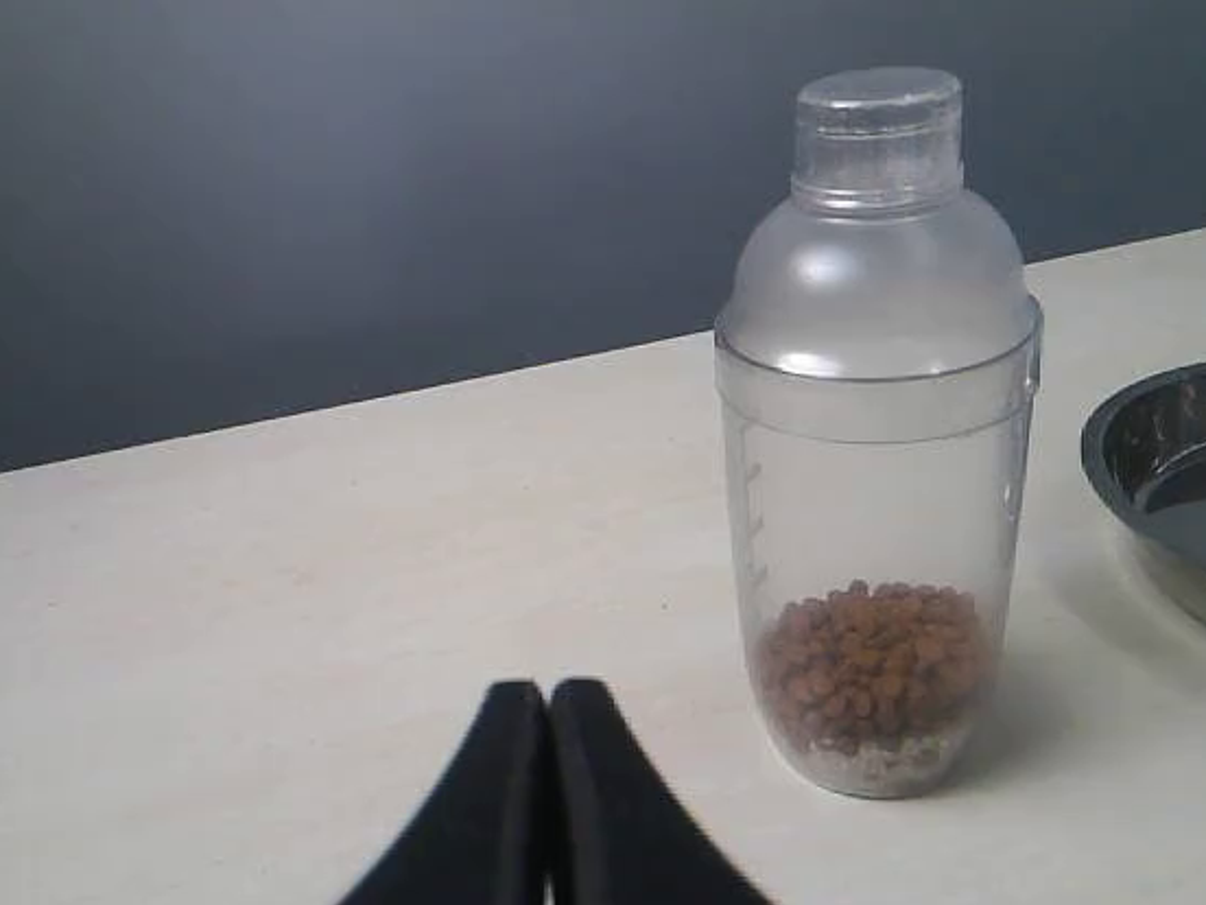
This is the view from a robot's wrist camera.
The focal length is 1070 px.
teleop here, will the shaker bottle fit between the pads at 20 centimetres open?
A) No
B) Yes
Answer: B
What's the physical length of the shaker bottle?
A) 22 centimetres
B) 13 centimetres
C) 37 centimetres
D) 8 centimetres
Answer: A
